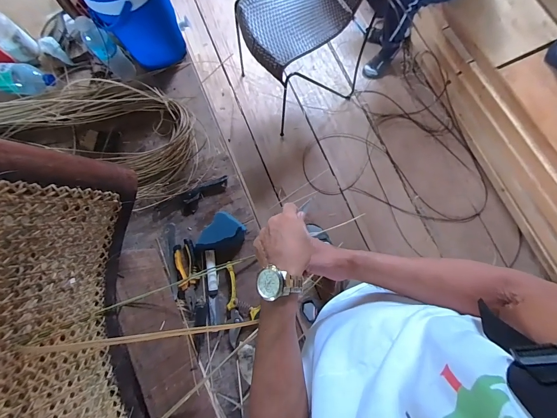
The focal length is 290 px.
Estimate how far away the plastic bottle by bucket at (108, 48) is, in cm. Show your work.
Edge pixels: (76, 18), (132, 79)
Real size parallel to the image plane ≈ 21.3 cm
Size in the image = √((132 - 76)² + (79 - 18)²) = 83 px
Distance = focal length × real size / size in the image = 290 × 21.3 / 83 = 74.4 cm
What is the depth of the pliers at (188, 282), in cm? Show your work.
Edge pixels: (183, 239), (191, 311)
Real size parallel to the image plane ≈ 17.5 cm
Size in the image = √((191 - 183)² + (311 - 239)²) = 72 px
Distance = focal length × real size / size in the image = 290 × 17.5 / 72 = 70.5 cm
